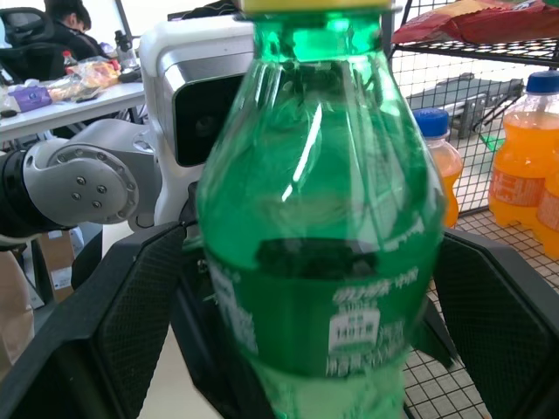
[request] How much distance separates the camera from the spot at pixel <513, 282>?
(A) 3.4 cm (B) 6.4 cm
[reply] B
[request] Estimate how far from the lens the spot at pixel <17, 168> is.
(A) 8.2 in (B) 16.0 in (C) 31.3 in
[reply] A
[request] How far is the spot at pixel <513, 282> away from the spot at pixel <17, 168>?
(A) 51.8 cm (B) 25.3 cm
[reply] B
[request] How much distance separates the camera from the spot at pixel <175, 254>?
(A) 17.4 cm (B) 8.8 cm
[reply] B
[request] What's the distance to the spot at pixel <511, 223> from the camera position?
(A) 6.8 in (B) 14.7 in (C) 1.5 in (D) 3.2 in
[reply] B
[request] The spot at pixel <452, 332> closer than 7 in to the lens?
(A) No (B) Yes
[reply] B
